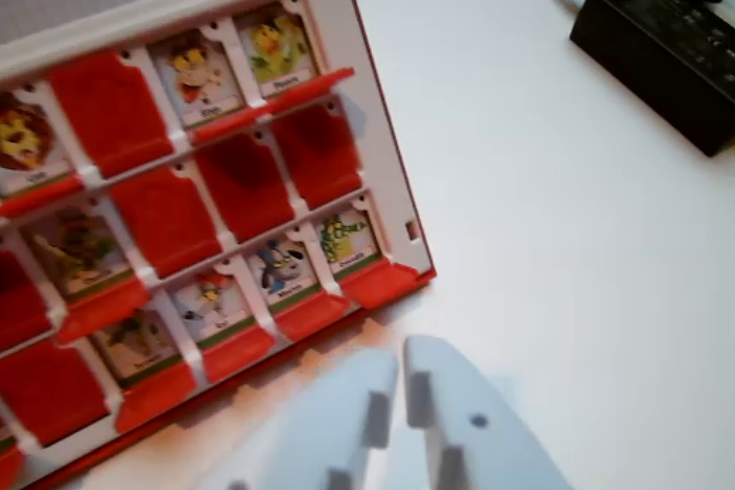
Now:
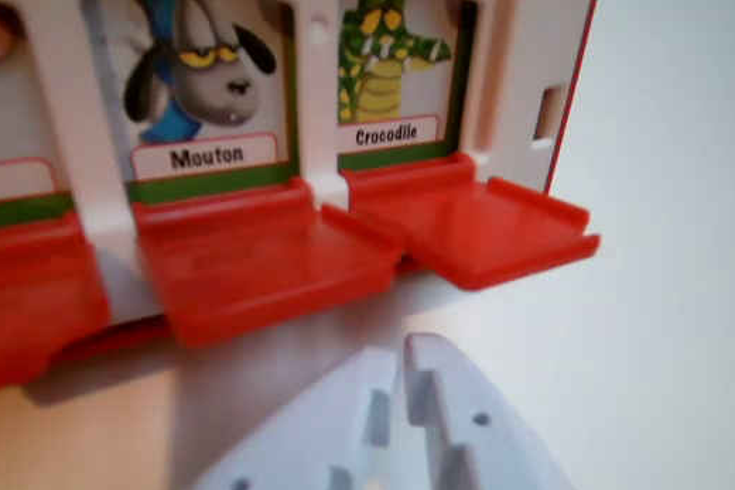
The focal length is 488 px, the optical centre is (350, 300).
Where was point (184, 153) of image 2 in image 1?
[282, 292]
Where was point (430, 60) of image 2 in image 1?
[358, 230]
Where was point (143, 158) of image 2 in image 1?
[270, 299]
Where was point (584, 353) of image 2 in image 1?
[481, 320]
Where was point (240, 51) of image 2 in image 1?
[291, 256]
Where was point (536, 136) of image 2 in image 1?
[411, 239]
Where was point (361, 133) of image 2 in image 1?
[341, 263]
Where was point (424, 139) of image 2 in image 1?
[368, 255]
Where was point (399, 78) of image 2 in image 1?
[348, 240]
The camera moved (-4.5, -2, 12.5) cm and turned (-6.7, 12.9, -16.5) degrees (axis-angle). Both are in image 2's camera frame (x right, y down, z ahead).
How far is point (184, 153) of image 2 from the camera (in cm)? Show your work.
Match in image 1: (282, 292)
Lens distortion: small
Corrected for the turn = (282, 292) rotated by (6.7, -12.9, 16.5) degrees = (178, 196)
Shift in y = 196 - 153 = 43 px
Pixels from centre = 196 - 300 = -104 px
Depth = (focal length * move down - pixels from centre * move ahead) / shift = (488 * (-2) - (-104) * 12.5) / 43 = (-976 - (-1300)) / 43 = 324 / 43 = 7.5 cm
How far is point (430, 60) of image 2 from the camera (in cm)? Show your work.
Match in image 1: (358, 230)
Lens distortion: small
Corrected for the turn = (358, 230) rotated by (6.7, -12.9, 16.5) degrees = (276, 159)
Shift in x = 276 - 430 = -154 px
Pixels from centre = 276 - 350 = -74 px
Depth = (focal length * move right - pixels from centre * move ahead) / shift = (488 * (-4.5) - (-74) * 12.5) / (-154) = (-2196 - (-925)) / (-154) = -1271 / (-154) = 8.3 cm
